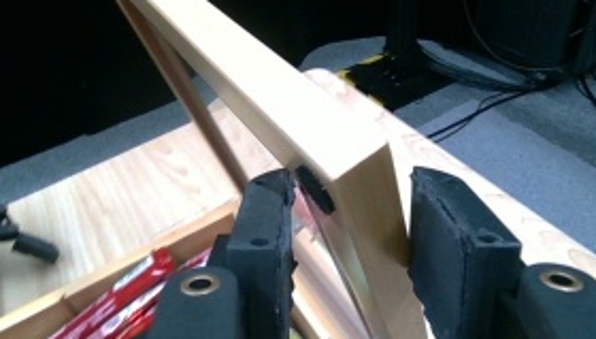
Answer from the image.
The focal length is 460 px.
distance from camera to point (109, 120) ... 1.53 m
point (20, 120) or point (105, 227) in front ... point (105, 227)
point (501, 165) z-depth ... 1.36 m
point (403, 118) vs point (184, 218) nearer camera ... point (184, 218)
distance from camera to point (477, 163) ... 1.38 m
